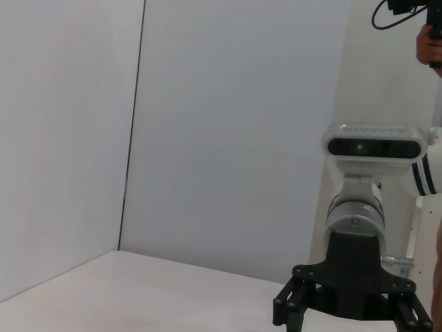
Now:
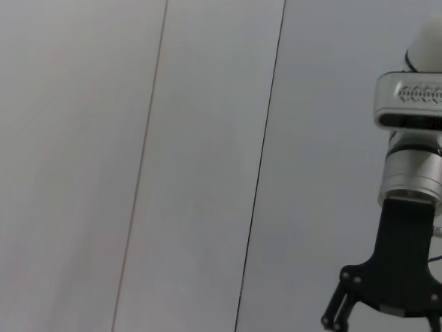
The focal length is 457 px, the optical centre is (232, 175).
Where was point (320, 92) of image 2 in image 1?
out of view
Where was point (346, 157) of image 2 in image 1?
[226, 51]
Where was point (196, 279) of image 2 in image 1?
[69, 180]
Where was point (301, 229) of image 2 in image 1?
[183, 127]
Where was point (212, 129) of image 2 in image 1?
[74, 12]
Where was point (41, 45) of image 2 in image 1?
out of view
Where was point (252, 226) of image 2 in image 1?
[132, 125]
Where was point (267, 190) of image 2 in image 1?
[146, 87]
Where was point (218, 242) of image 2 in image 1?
[93, 141]
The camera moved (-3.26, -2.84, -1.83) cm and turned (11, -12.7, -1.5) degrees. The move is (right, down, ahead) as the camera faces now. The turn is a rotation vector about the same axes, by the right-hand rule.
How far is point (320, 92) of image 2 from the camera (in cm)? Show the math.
In image 1: out of view, so can't triangulate
Depth ≈ 89.3 cm
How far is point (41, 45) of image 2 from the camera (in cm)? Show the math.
In image 1: out of view, so can't triangulate
Depth ≈ 43.6 cm
